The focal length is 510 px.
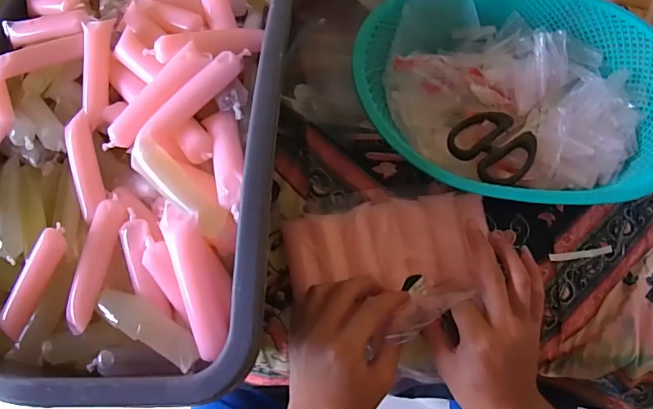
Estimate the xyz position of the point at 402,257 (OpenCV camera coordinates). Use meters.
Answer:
(0.064, 0.045, 0.425)

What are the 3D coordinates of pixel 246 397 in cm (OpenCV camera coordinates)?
(-9.9, 22.9, 57.2)

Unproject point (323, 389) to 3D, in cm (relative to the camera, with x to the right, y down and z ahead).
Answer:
(-0.3, 13.5, 35.3)

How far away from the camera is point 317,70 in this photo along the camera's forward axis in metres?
0.507

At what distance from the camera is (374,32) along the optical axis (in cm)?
43.4

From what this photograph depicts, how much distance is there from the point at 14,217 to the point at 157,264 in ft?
0.535

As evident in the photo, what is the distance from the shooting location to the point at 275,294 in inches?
17.48

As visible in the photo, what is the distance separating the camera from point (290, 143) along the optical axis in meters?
0.507

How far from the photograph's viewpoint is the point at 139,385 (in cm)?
28.3

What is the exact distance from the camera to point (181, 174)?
0.400 metres

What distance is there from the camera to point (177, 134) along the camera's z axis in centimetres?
43.0

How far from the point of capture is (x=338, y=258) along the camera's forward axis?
17.12 inches

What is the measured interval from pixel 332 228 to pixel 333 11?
0.846ft

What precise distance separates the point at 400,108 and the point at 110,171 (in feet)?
0.906

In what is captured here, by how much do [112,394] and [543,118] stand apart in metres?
0.427

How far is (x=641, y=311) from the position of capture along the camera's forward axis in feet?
1.287
